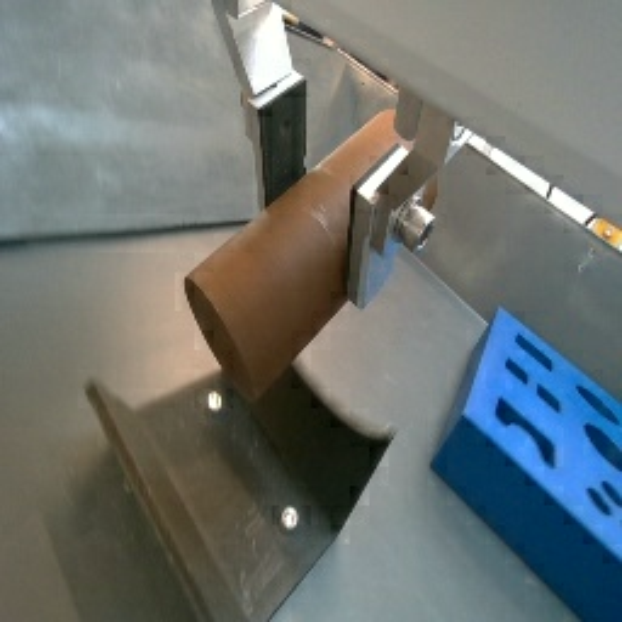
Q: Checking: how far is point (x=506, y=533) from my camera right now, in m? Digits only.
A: 0.290
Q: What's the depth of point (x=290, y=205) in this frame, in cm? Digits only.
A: 13.0
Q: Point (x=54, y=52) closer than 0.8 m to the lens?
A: Yes.
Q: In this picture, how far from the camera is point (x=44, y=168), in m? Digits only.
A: 0.300
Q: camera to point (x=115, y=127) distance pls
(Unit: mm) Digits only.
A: 346
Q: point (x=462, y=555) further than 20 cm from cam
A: Yes.
